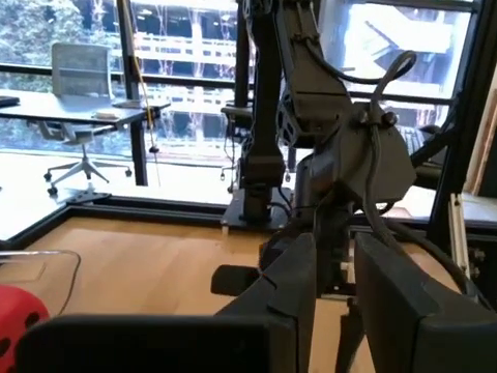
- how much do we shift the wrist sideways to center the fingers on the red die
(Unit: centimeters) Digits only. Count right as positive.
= -30
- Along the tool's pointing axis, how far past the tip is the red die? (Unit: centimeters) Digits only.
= 16
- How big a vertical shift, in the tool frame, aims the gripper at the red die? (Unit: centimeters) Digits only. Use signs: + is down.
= 16
